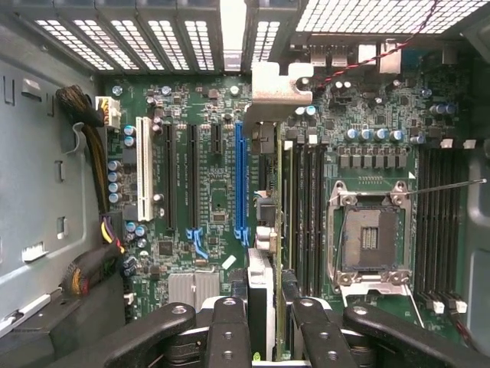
Query: Depth of the empty processor socket from the viewer? No need to be exact.
Result: 27 cm
Query: Distance from camera: which is greater, the gpu or the motherboard?
Result: the motherboard
Query: Before the grasp: does the empty processor socket fit within a 7.6 cm grip aperture? True or false?
Result: true
Query: How long would a straight line from the empty processor socket at [368, 233] to the gpu at [262, 267] be? No need to be exact.
Result: 16 cm
